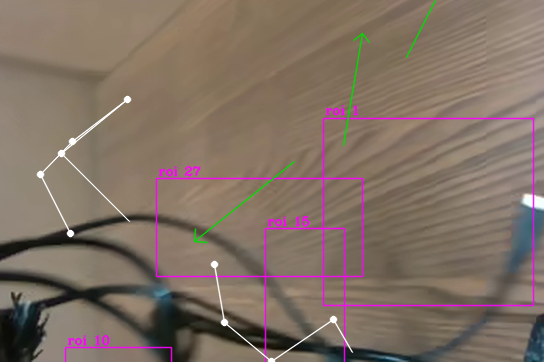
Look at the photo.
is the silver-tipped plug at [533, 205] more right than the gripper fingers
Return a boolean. True
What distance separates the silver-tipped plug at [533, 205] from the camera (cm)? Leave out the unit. 30.9
